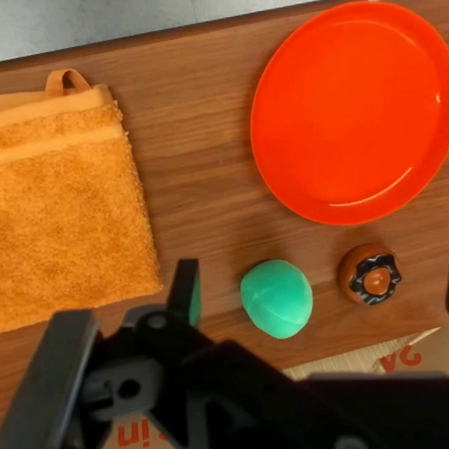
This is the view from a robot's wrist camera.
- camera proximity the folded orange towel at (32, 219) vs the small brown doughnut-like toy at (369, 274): folded orange towel
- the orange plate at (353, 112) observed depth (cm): 40.0
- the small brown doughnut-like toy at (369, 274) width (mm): 60
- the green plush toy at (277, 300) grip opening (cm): 6.2
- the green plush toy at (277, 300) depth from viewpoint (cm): 39.3
